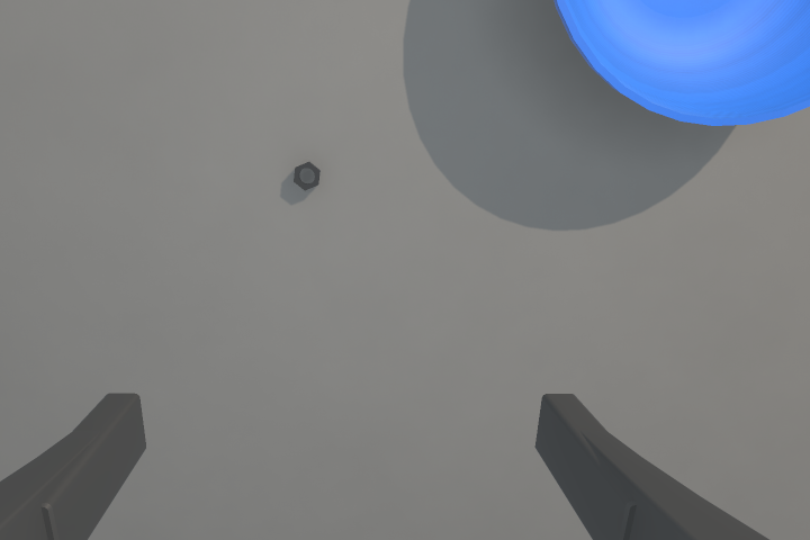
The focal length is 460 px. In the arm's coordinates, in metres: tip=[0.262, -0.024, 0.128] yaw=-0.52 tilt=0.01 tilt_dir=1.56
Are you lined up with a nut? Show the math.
Nut: at (300, 182)
Going straight down, the gripper lands at: (344, 274)
Error right in the image: about -0.023 m
Error up in the image: about 0.052 m
Image right, in the arm's axes = (cos(yaw), sin(yaw)) = (cos(-0.52), sin(-0.52)) = (0.868, -0.497)
Image up, in the arm's axes = (-sin(yaw), cos(yaw)) = (0.497, 0.868)
Move = error right * image right + error up * image up = -0.023 * (0.868, -0.497) + 0.052 * (0.497, 0.868) = (0.006, 0.057) m
Target = tip + move = (0.262, -0.024) + (0.006, 0.057) = (0.268, 0.033) m
Distance to move = sqrt(0.006^2 + 0.057^2) = 0.057 m
Lined up (within 0.02 m)? 0.057 >= 0.02, so no
